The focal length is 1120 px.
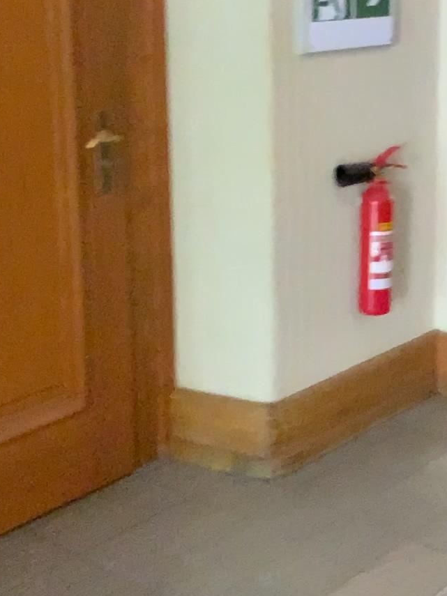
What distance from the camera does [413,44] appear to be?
3.48 m

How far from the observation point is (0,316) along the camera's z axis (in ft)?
9.73

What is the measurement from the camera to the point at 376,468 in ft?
11.1

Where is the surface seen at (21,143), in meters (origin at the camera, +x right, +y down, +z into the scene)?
(-0.52, -0.40, 2.90)

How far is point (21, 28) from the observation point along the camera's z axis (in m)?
2.82

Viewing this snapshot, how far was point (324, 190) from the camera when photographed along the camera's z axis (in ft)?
11.0

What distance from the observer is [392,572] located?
2827mm

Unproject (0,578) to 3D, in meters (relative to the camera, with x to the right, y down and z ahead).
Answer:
(-0.54, 0.67, 2.88)

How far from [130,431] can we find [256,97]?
3.57 feet

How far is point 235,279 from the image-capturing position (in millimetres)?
3234

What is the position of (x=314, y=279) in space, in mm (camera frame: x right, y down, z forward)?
(273, -54, 3379)

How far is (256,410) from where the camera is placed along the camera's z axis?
3326 mm

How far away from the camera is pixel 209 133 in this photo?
3117mm
